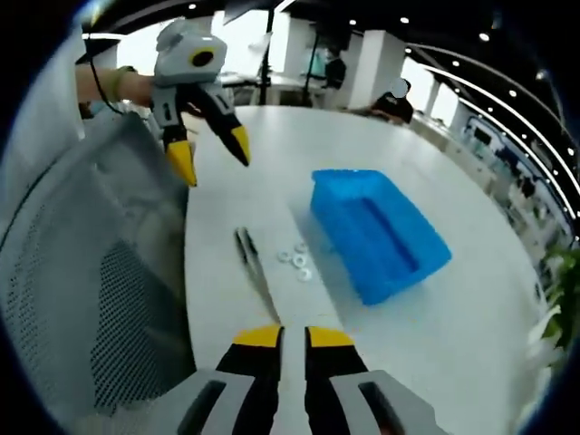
Which has the lower depth value, pixel (219, 295) or pixel (309, 241)?
[1] pixel (309, 241)
[2] pixel (219, 295)
Answer: 2
Need depth of pixel (433, 248) from the camera.
[1] 12.4cm
[2] 8.1cm
[3] 19.0cm
Answer: 3
Of pixel (344, 89) and pixel (291, 145), which has the smaller depth?
[1] pixel (344, 89)
[2] pixel (291, 145)
Answer: 2
10cm — is pixel (277, 178) closer than that to the camera?
[1] No
[2] Yes
Answer: 1
